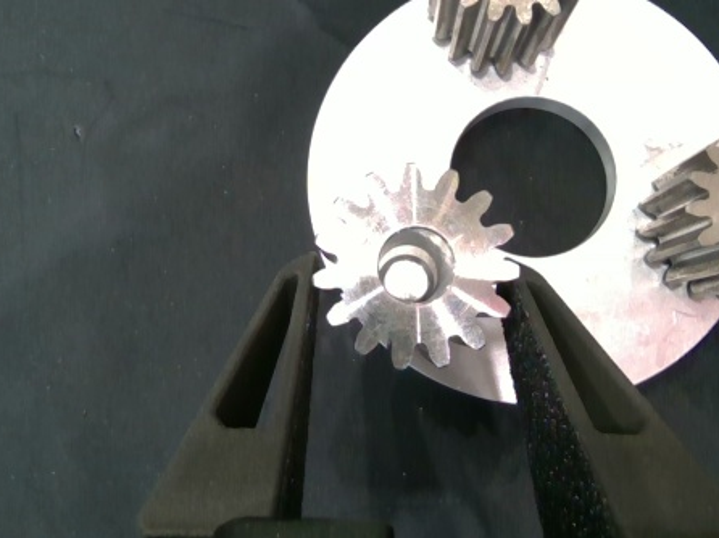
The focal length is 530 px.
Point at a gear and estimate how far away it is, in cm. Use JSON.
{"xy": [416, 271], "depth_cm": 10.6}
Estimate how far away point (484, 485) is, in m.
0.162
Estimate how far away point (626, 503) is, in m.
0.068
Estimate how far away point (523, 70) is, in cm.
16.4
